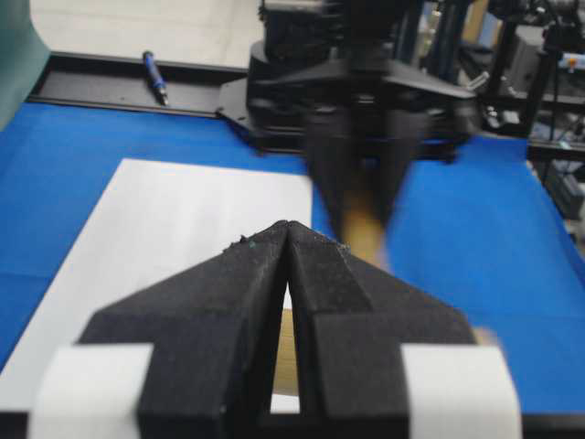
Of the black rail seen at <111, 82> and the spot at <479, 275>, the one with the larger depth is the black rail seen at <111, 82>.
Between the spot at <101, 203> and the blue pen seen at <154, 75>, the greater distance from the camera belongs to the blue pen seen at <154, 75>.
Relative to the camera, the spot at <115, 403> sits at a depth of 8.7cm.
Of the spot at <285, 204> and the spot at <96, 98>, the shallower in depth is the spot at <285, 204>.
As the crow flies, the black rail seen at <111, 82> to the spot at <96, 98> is 5.9cm.
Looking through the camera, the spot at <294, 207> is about 62.6cm away.
